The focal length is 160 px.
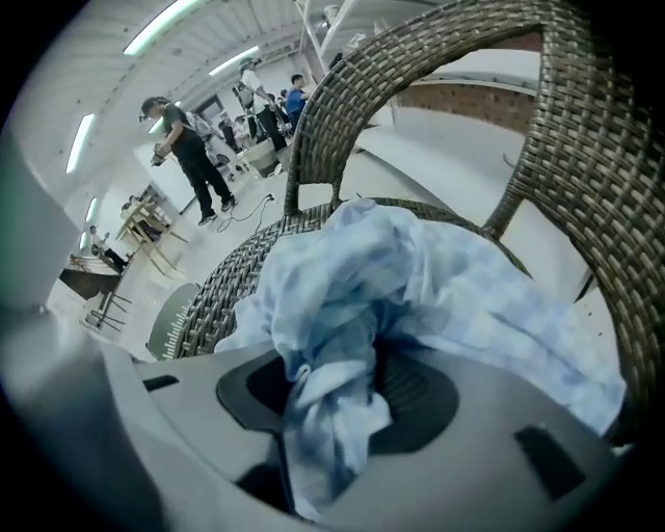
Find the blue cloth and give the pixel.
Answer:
(435, 291)

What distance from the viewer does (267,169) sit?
1.762m

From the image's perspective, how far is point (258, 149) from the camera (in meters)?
1.508

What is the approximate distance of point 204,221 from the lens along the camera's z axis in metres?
1.597
